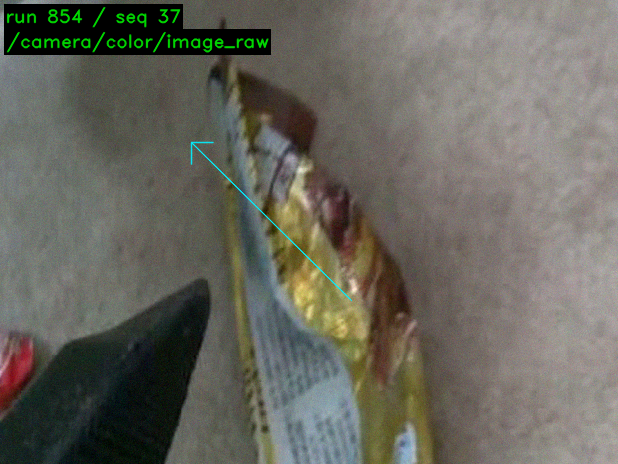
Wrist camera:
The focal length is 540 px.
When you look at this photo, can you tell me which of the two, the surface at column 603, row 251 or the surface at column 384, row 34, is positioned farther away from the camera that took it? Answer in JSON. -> {"value": "surface at column 384, row 34"}
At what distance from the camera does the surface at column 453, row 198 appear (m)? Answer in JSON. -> {"value_m": 0.212}
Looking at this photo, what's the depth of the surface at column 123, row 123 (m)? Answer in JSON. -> {"value_m": 0.268}
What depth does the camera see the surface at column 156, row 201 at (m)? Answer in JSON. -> {"value_m": 0.244}
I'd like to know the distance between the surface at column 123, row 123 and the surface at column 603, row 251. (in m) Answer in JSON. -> {"value_m": 0.213}
